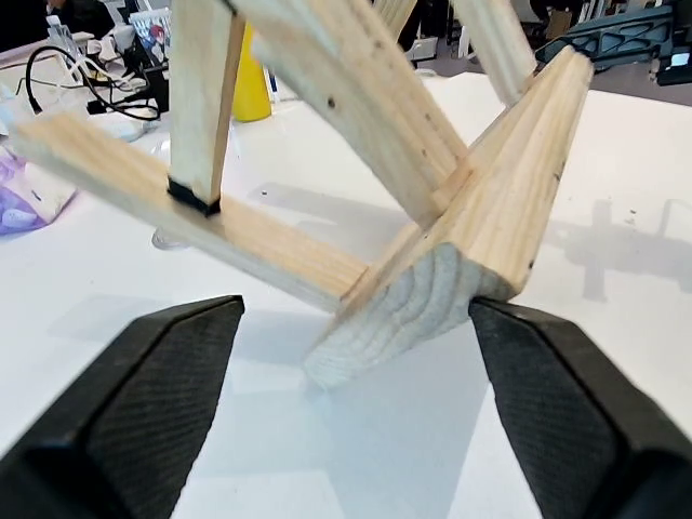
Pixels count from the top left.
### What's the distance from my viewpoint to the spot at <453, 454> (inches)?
6.5 in.

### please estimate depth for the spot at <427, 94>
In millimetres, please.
119 mm.

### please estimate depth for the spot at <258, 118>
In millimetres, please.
587 mm.

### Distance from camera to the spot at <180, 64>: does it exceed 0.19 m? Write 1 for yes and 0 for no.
0

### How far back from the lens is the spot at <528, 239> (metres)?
0.104 m.

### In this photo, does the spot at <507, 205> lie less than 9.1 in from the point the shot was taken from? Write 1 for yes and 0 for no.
1

